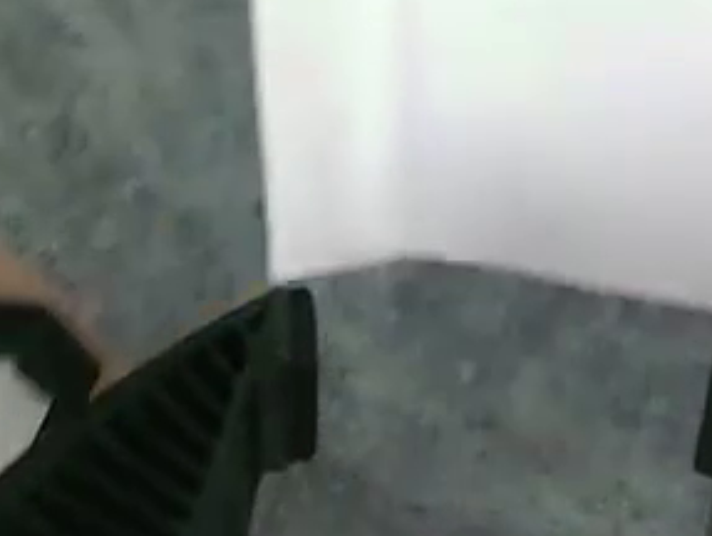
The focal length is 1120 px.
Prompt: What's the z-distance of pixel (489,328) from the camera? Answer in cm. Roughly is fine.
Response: Approx. 15 cm.

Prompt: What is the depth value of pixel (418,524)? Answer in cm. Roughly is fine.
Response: Approx. 17 cm.

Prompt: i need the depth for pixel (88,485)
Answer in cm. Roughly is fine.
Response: Approx. 10 cm.

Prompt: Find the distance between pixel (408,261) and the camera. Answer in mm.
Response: Approx. 143 mm.

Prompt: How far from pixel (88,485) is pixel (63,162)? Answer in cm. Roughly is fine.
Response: Approx. 5 cm.

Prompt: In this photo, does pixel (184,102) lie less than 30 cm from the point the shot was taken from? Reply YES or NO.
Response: YES.

